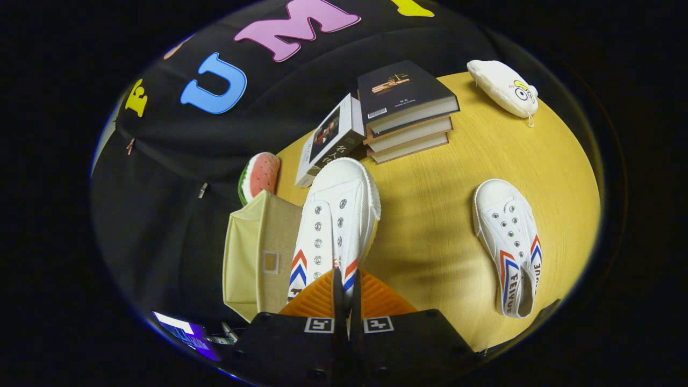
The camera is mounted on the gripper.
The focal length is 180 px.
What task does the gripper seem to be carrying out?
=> Picking up or placing a shoe
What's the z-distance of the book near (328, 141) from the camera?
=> around 36.9 cm
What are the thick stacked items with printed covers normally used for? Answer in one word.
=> Reading
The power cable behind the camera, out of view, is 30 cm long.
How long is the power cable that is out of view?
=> 30 cm
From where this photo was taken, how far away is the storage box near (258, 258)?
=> around 22.1 cm
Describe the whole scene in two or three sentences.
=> A fisheye view shows a gripper with orange fingers at a white sneaker above a light wooden table, with a matching sneaker to the right. Thick books, a pale open box, a watermelon-patterned item and a white pouch-like item with a cartoon face are also around the table. Behind them is a dark backdrop with large colourful letters.
